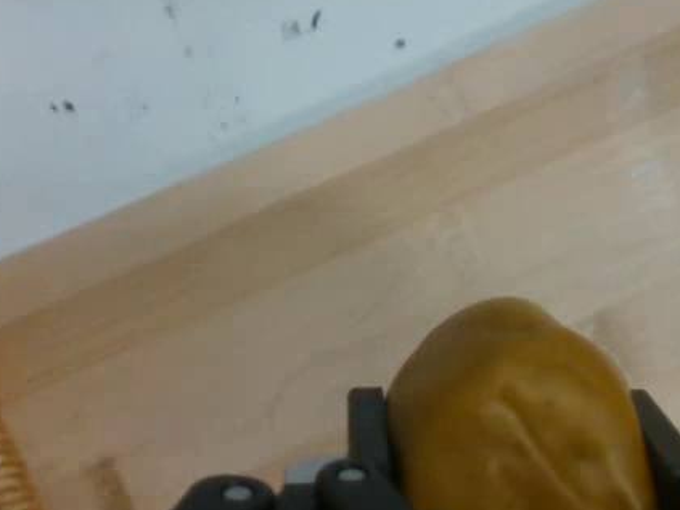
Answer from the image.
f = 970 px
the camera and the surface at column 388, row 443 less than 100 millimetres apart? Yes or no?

No

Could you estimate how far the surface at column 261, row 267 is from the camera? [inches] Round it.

12 inches

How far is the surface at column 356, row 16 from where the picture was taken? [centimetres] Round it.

34 centimetres

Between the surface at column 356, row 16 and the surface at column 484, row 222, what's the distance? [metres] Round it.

0.09 metres

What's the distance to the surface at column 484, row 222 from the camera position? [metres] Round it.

0.31 metres

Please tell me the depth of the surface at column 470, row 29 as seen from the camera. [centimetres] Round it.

33 centimetres

